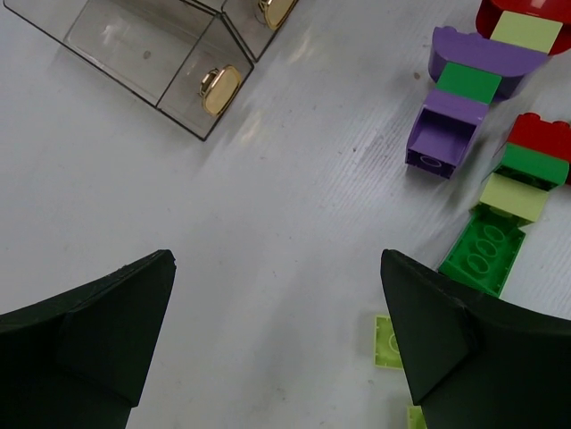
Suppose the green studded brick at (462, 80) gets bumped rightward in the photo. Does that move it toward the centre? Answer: no
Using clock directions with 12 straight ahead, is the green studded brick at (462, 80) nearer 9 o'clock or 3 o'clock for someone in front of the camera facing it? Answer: 9 o'clock
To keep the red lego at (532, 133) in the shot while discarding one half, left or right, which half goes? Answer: left
